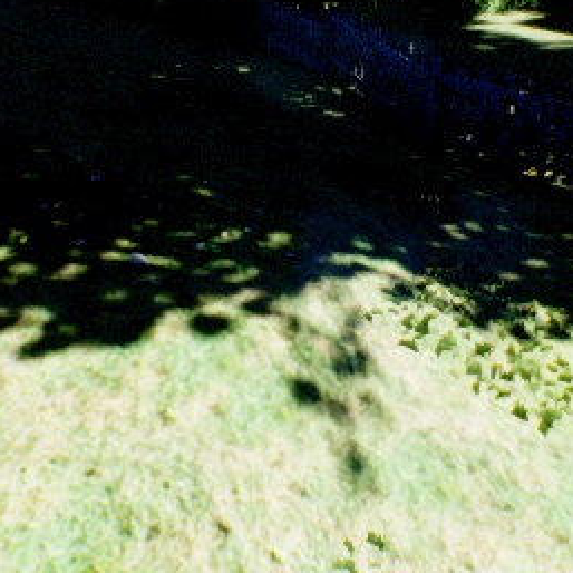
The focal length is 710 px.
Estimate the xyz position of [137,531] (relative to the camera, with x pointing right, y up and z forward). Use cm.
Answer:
(-58, -96, 331)

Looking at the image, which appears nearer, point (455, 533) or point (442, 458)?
point (455, 533)

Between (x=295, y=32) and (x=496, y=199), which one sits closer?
(x=496, y=199)

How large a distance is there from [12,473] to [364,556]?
1.61 m

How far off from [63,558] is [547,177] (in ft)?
24.1

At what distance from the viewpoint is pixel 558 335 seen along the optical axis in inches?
205

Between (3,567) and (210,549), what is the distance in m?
0.78

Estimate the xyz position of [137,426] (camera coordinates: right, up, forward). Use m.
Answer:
(-0.70, -0.64, 3.85)

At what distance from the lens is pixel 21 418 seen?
12.7 feet

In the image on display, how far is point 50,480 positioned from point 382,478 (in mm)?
1543

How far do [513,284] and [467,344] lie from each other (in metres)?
1.18

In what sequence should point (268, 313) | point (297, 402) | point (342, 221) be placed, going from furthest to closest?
1. point (342, 221)
2. point (268, 313)
3. point (297, 402)

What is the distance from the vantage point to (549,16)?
29.4 meters

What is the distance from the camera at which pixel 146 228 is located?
5778 millimetres

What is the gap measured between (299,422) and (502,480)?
1.11m

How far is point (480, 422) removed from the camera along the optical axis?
427cm

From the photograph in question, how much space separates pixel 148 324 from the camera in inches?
181

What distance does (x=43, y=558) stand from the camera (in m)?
3.20

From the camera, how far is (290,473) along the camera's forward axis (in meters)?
3.72

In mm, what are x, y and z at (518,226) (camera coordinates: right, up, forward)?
(2400, 634, 7106)

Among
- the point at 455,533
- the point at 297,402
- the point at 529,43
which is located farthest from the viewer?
the point at 529,43

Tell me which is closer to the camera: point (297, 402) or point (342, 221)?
point (297, 402)

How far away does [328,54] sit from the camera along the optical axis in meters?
13.7
